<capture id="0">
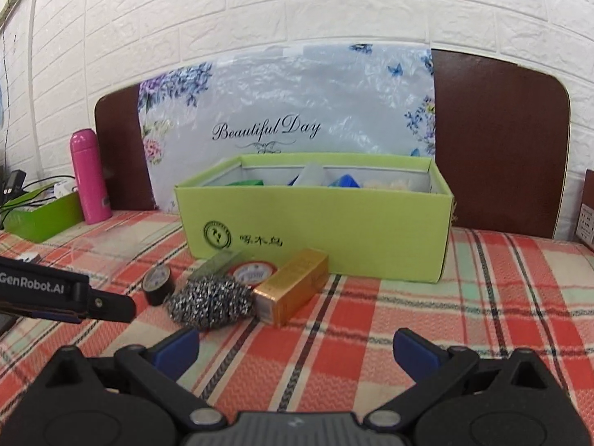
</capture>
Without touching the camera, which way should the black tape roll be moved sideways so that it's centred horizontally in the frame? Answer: Right
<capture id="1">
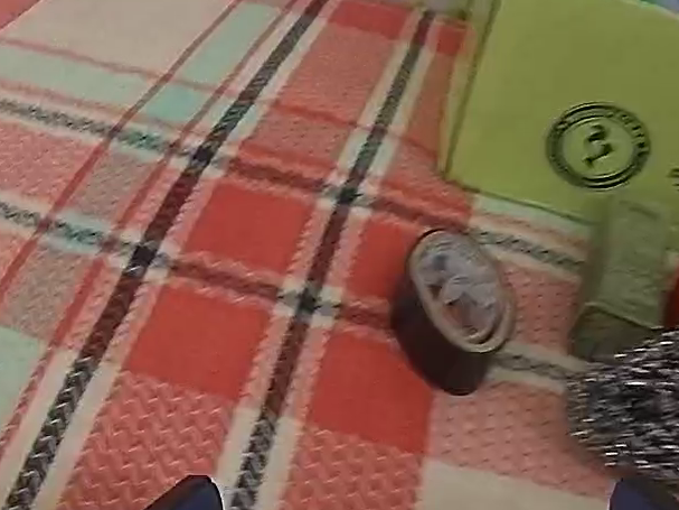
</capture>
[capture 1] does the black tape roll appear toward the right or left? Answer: Right
